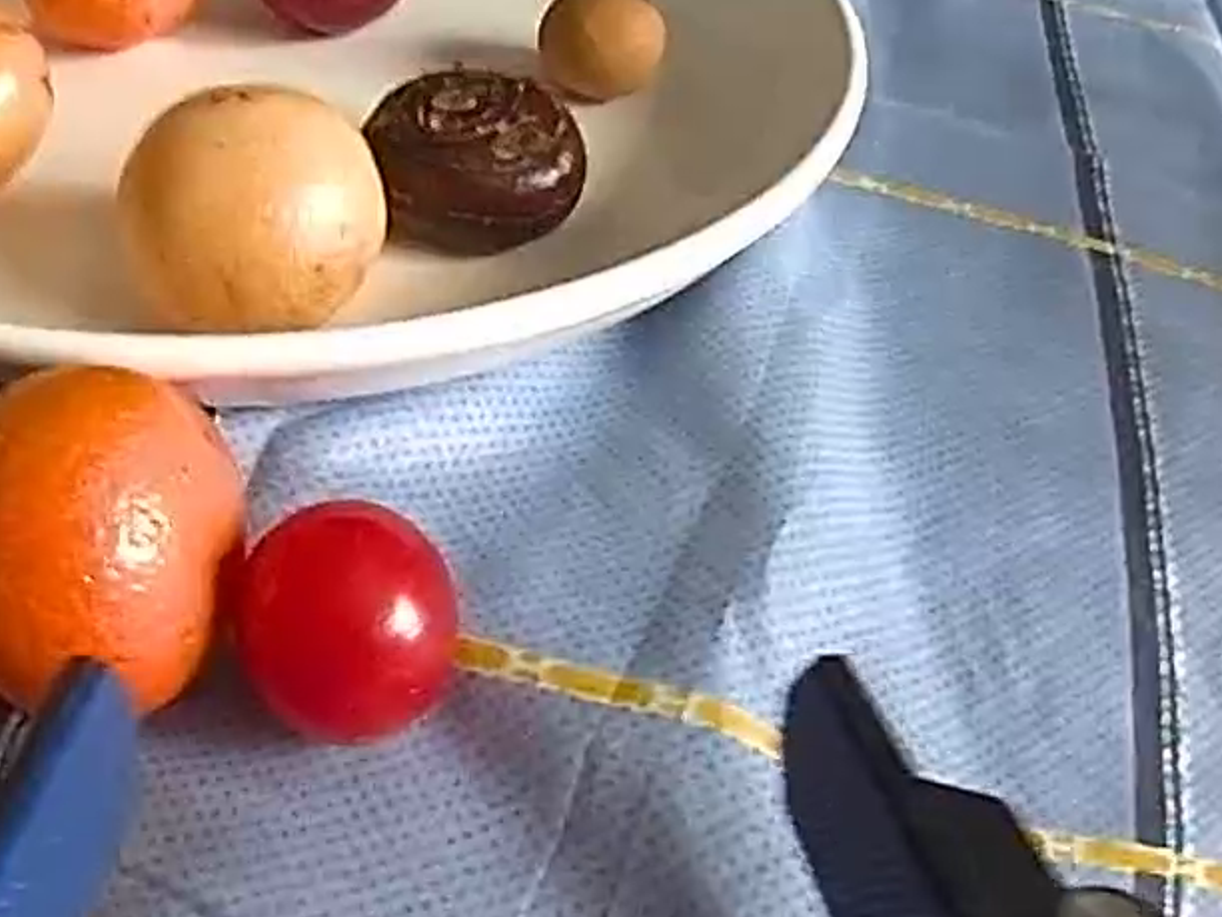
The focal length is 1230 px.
Query: Based on the image, is the red cherry tomato at pixel column 348, row 622 less than 4 cm across?
Result: yes
Query: For horizontal centring in the photo, must the red cherry tomato at pixel column 348, row 622 travel left or right?
Result: right
